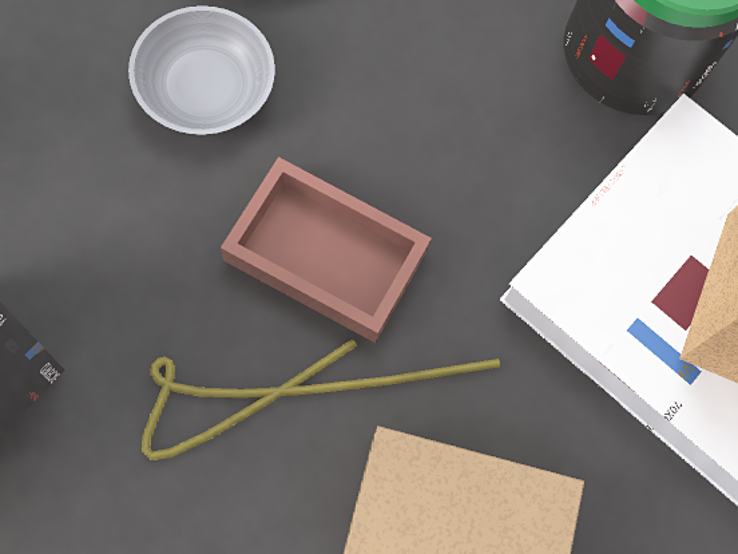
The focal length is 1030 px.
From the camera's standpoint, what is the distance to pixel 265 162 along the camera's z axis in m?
0.588

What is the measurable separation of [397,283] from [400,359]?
4.2cm

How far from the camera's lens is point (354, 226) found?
1.889 feet

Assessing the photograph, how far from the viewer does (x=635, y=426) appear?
0.552 m

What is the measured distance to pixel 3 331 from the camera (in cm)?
44.8

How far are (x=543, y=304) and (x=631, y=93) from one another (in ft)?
0.459

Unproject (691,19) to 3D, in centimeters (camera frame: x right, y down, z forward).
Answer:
(16.3, -13.0, 51.7)

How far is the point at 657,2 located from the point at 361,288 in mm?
213

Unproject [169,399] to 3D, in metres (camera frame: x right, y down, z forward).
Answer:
(-0.105, 0.064, 0.541)

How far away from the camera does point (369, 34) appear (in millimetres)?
619

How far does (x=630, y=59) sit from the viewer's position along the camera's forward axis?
1.832 feet

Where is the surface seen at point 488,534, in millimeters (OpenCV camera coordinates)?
(58, 125, 496)

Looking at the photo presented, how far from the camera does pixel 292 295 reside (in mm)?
558

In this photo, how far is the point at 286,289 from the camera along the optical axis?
1.819ft

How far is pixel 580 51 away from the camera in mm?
591

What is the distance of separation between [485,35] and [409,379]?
0.723 ft
